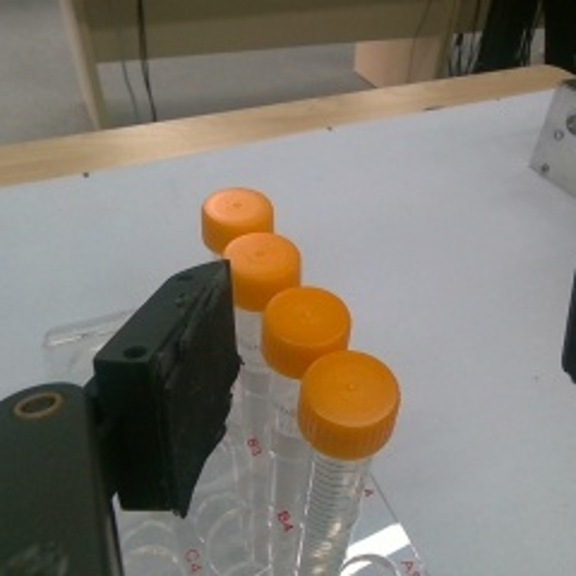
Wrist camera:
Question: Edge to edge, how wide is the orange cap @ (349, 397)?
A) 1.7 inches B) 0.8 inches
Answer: B

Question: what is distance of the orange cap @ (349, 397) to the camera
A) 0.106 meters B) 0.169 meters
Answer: A

